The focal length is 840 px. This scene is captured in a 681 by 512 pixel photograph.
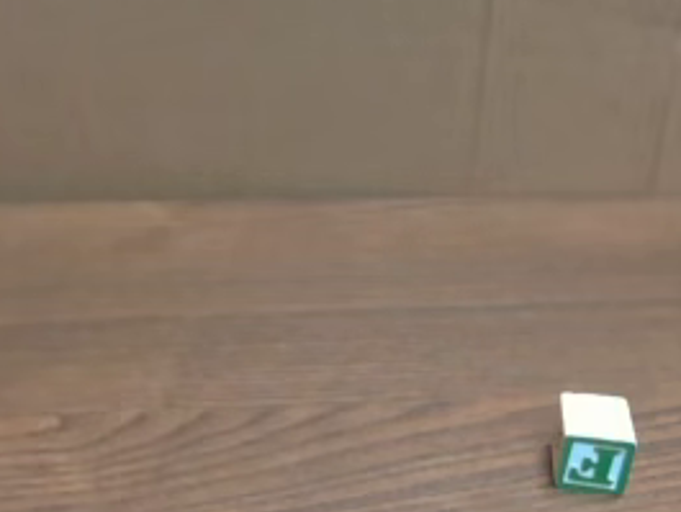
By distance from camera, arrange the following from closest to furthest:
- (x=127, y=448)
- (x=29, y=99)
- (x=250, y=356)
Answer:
(x=127, y=448) < (x=250, y=356) < (x=29, y=99)

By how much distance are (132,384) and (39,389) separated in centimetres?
4.3

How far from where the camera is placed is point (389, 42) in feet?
1.917

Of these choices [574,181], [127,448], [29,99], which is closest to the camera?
[127,448]

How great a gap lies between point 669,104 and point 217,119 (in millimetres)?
331

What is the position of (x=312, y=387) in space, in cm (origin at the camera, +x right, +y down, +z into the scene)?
(-1.4, 6.5, 41.0)

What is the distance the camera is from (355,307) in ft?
1.576

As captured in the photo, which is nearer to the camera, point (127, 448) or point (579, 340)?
point (127, 448)

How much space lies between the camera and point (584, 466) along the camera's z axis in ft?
1.121

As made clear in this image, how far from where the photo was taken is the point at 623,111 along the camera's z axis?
615mm

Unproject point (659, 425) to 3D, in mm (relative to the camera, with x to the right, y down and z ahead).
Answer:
(151, 80, 387)

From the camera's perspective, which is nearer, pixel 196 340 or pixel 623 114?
pixel 196 340

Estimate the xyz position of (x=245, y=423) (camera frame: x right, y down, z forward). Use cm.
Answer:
(-4.4, 7.7, 38.4)

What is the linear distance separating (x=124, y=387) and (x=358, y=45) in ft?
0.977

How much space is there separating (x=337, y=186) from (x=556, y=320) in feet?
0.715

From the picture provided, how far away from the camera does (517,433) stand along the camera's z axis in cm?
38.1

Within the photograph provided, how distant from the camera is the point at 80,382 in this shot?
411 mm

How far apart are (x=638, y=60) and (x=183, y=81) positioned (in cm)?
32.3

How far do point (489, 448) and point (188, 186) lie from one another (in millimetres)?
336

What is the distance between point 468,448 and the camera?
14.62 inches

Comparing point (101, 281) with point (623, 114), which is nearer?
point (101, 281)

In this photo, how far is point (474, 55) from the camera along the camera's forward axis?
0.591 meters

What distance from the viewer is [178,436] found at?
37.5 cm
